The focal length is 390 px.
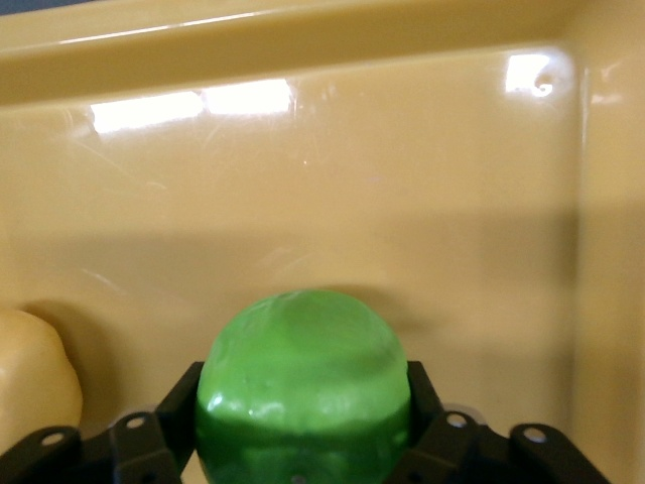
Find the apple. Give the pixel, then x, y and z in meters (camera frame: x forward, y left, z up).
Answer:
(302,384), at (0.113, 0.006, -0.041)

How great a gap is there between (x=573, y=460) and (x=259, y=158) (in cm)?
14.2

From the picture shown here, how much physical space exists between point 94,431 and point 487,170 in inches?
9.04

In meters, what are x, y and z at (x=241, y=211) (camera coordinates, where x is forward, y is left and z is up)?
(0.169, 0.036, 0.014)

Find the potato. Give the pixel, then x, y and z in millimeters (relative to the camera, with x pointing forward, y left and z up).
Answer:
(30, 379), at (159, 121, -56)

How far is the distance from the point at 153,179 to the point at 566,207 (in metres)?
0.172

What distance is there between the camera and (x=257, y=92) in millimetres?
158

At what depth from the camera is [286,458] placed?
108 mm

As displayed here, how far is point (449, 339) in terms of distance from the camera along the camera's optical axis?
17.0cm

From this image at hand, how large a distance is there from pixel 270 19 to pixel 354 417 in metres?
0.133

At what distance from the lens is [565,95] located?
144 mm

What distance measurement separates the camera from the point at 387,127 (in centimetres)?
15.5

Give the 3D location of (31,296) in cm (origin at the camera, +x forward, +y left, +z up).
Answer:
(19.0, 14.4, -2.6)

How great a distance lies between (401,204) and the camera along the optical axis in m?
0.161

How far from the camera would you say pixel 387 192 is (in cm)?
16.0

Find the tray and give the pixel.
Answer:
(353, 202)

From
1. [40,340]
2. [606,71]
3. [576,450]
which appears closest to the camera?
[576,450]

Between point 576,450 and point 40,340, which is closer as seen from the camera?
point 576,450

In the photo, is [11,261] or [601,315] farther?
[11,261]

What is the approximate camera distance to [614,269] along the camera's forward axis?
0.143 metres
